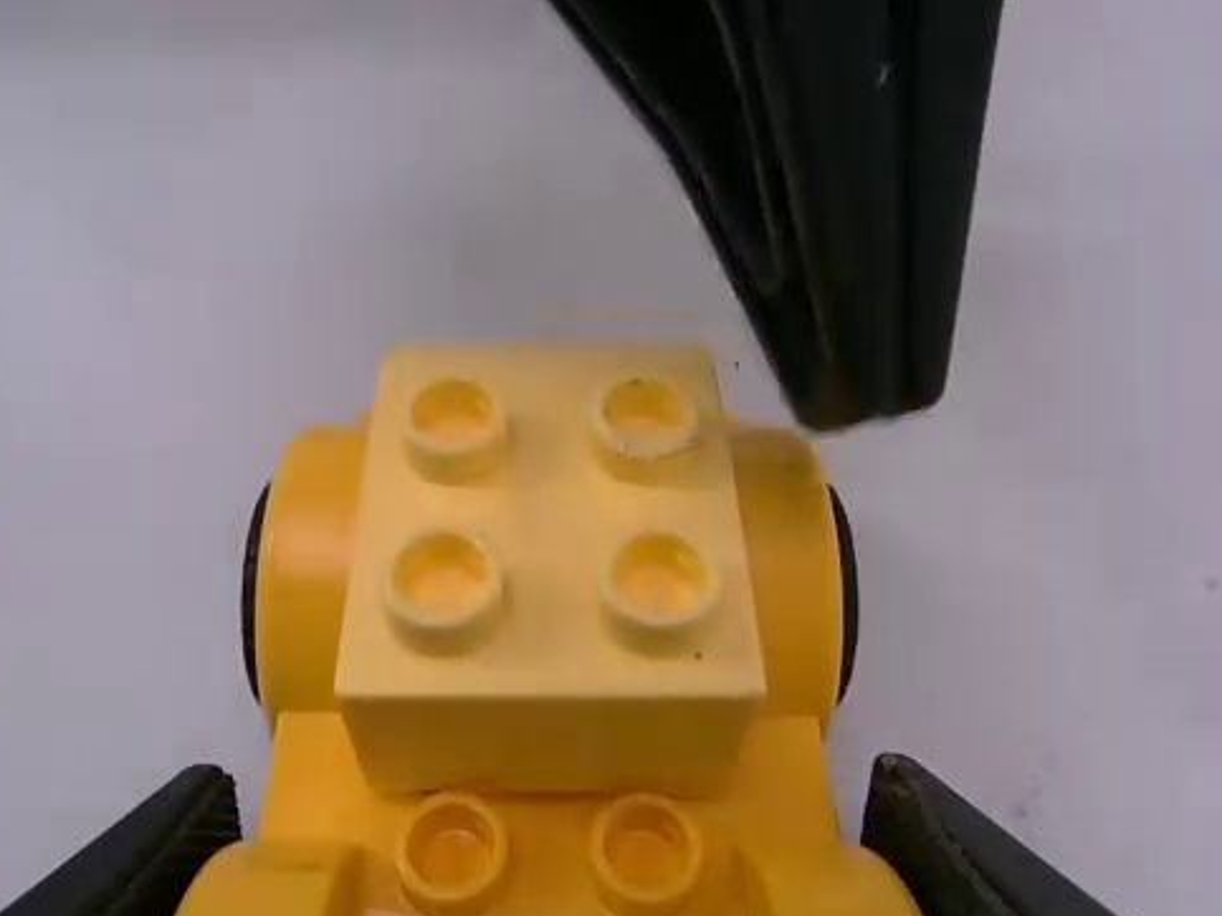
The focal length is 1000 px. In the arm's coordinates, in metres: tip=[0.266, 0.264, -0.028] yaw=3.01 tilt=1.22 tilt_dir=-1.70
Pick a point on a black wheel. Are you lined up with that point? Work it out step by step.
Black wheel: at (848, 606)
Spot straight below the gripper: (546, 818)
Error right in the picture ~ 0.031 m
Error up in the picture ~ 0.018 m
Picture right, in the arm's axes = (cos(yaw), sin(yaw)) = (cos(3.01), sin(3.01)) = (-0.991, 0.131)
Picture up, in the arm's axes = (-sin(yaw), cos(yaw)) = (-0.131, -0.991)
Move = error right * picture right + error up * picture up = 0.031 * (-0.991, 0.131) + 0.018 * (-0.131, -0.991) = (-0.033, -0.014) m
New position = tip + move = (0.266, 0.264) + (-0.033, -0.014) = (0.233, 0.250) m
Distance to move = sqrt((-0.033)**2 + (-0.014)**2) = 0.036 m
Lined up (within 0.02 m)? 0.036 >= 0.02, so no
